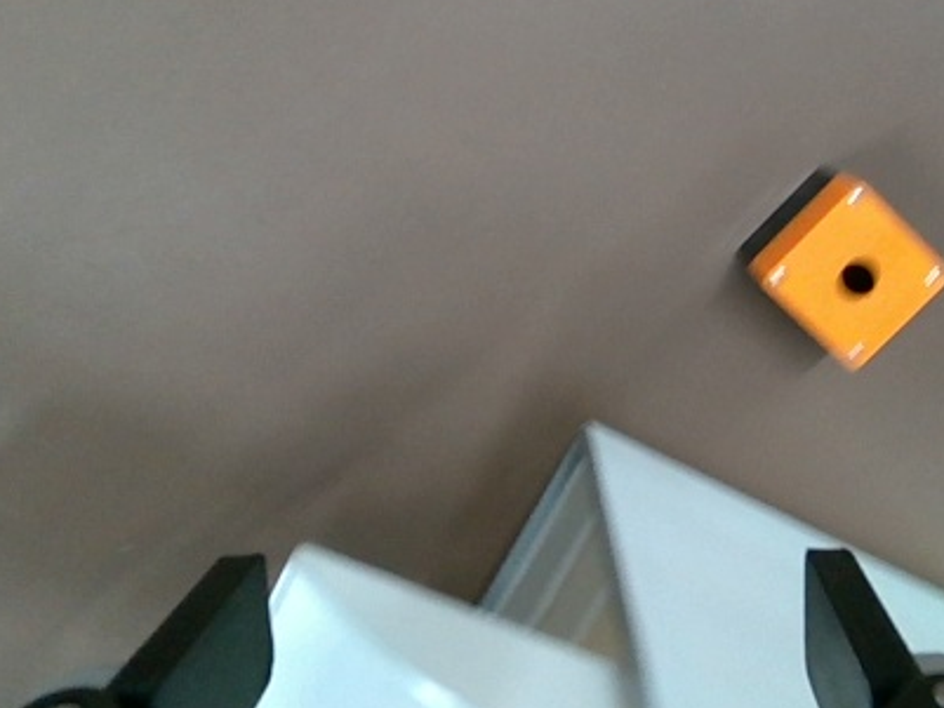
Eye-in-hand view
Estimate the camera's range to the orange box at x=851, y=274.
49.7 centimetres
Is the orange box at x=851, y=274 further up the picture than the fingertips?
yes
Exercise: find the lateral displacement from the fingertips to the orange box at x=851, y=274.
right: 15.3 centimetres
